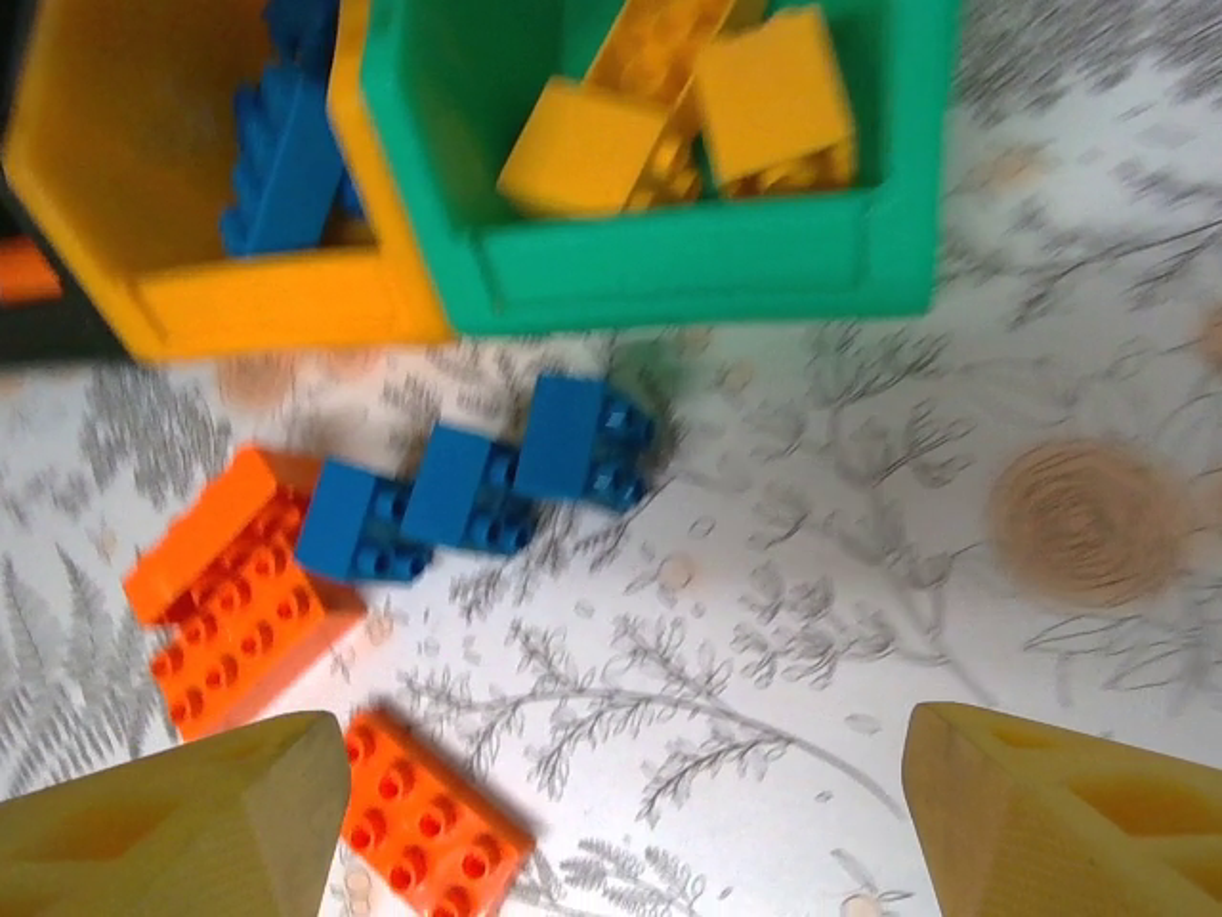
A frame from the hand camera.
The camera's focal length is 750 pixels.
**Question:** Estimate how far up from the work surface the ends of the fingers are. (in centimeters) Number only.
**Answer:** 10.2

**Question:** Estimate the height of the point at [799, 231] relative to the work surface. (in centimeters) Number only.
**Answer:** 4.2

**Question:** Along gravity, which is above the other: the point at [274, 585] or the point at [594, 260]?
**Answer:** point at [594, 260]

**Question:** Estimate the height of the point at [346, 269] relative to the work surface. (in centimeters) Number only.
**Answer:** 4.4

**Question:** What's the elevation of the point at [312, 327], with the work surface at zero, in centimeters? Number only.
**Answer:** 3.4

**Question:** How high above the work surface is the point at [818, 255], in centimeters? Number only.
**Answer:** 3.8

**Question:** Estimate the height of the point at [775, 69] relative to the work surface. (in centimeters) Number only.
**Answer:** 3.5

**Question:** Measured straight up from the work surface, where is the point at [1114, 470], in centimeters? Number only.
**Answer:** 0.0

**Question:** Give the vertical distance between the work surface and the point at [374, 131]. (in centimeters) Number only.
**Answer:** 7.3

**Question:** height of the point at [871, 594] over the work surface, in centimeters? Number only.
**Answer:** 0.0

